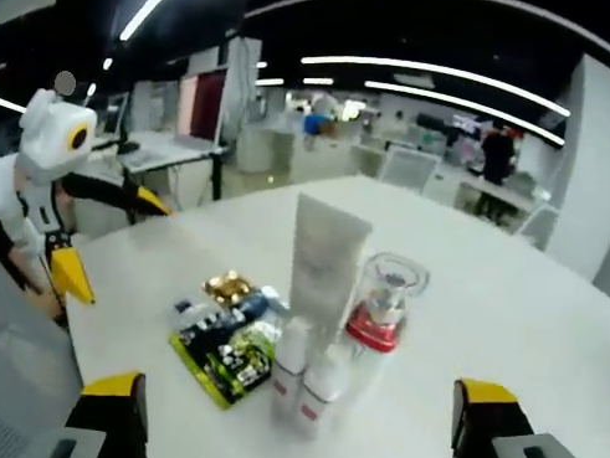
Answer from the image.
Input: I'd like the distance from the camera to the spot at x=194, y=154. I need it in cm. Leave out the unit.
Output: 64.5
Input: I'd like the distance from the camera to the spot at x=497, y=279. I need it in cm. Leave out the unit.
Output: 48.2
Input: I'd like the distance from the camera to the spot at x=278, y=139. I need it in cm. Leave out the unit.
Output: 352.7
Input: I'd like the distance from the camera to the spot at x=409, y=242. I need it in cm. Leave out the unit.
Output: 59.0
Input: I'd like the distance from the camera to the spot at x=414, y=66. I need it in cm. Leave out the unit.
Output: 359.1
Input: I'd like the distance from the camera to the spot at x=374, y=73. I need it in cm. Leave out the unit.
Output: 402.1
